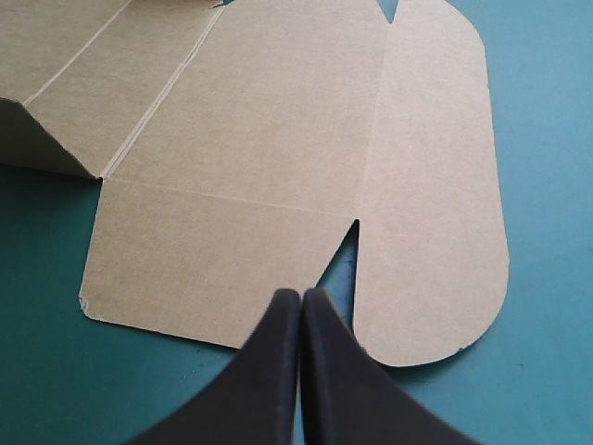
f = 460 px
<question>In this picture, how far from the camera is pixel (462, 391)?</question>
<answer>~245mm</answer>
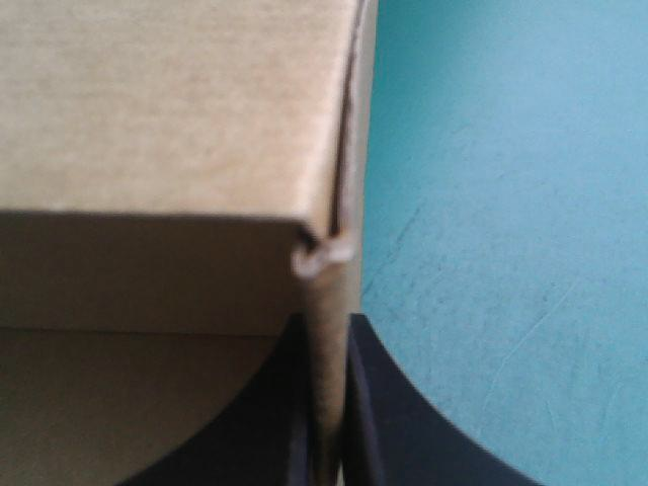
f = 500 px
<question>In this picture, how far from the camera is pixel (403, 388)?</question>
<answer>~86mm</answer>
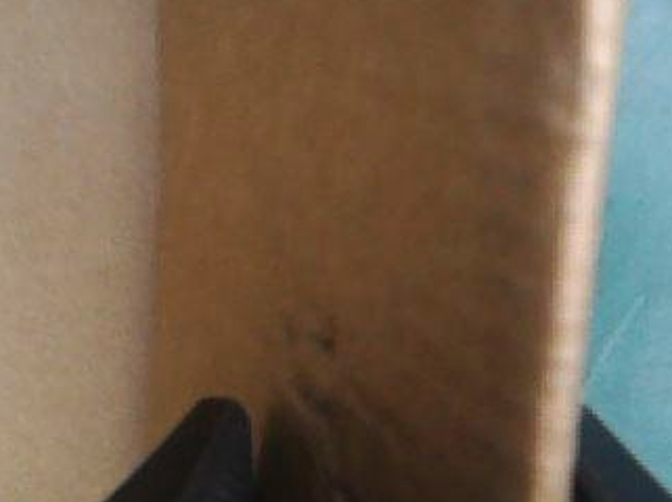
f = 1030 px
<question>In this picture, how far from the camera is pixel (516, 122)?</question>
<answer>~84mm</answer>
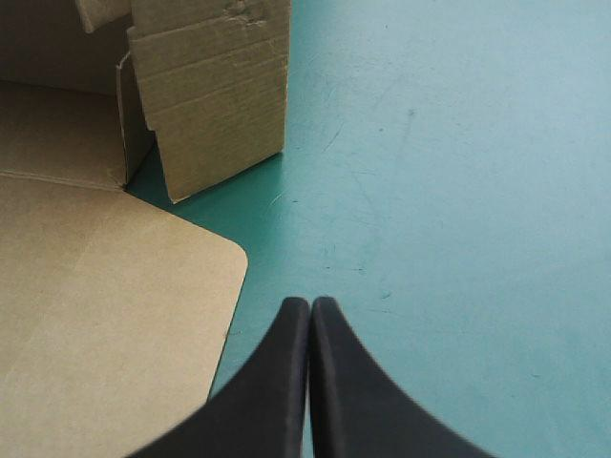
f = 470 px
<question>In this picture, how far from the camera is pixel (389, 440)?</question>
<answer>~63mm</answer>
